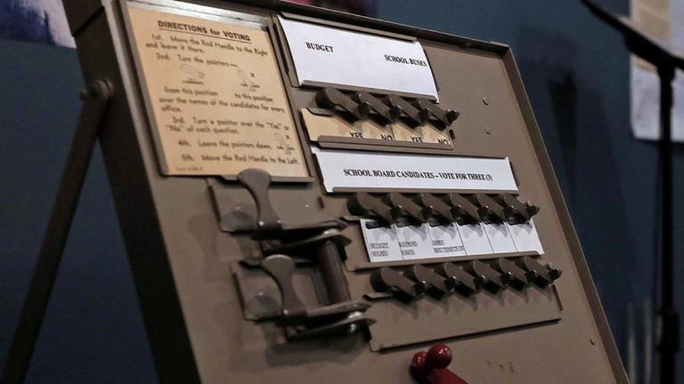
The spot at pixel (21, 110) lies at roughly 107 centimetres from the camera.
Of the white name card at (410, 171) and the large metal lever handle at (260, 199), the shallower in depth is the large metal lever handle.
The image puts the small metal toggle switch at (396, 283) at a depth of 88 centimetres.
The depth of the metal support rod at (332, 272) is 84 centimetres.
A straight line from the white name card at (410, 171) to the metal support rod at (332, 272) would be 16 centimetres long.
